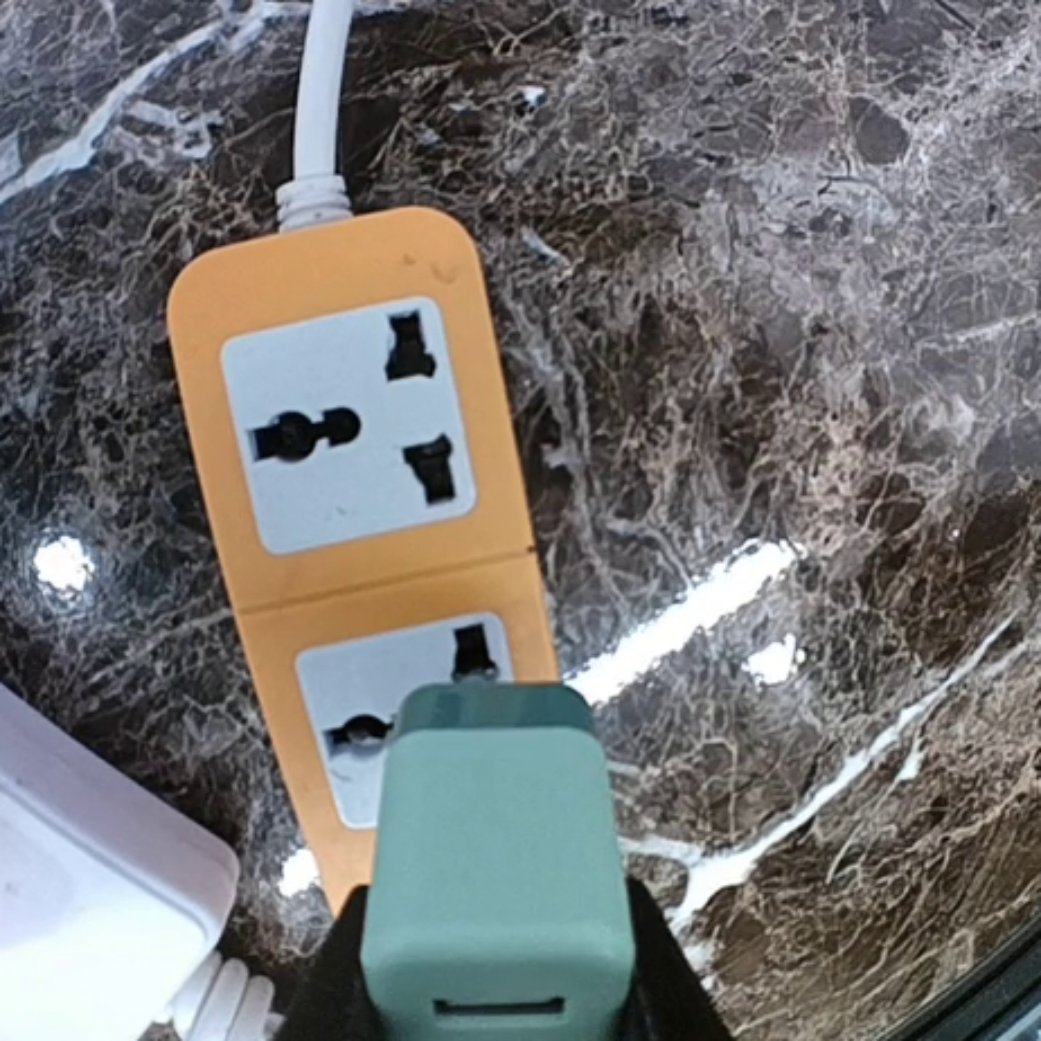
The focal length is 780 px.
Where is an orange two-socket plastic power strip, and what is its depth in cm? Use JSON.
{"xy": [469, 564], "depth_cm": 11.9}
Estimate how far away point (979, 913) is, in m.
0.185
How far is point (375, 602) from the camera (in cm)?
11.8
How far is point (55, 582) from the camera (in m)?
0.142
